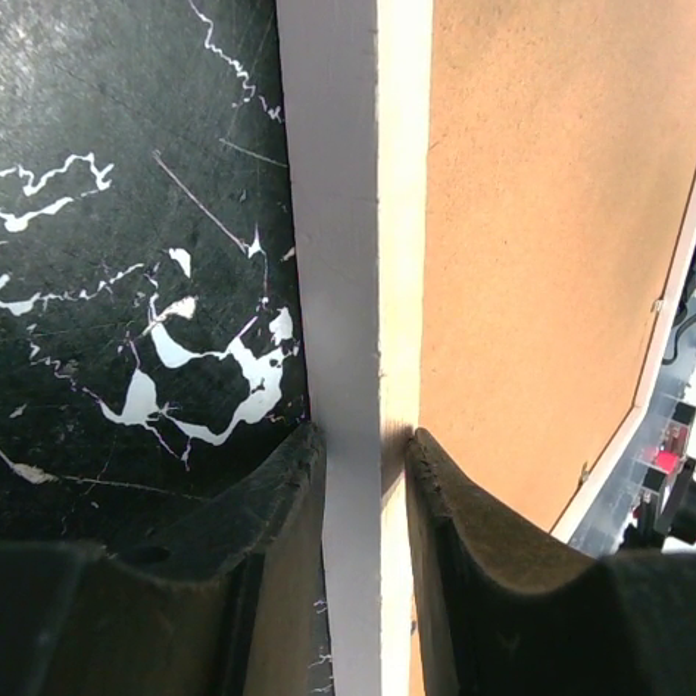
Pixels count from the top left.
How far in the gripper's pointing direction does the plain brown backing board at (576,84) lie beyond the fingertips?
Roughly 11.1 cm.

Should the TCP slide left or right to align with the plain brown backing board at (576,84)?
Right for the plain brown backing board at (576,84).

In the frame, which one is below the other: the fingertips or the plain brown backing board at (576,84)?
The fingertips appear below the plain brown backing board at (576,84) in the frame.

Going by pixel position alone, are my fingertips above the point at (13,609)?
Yes.

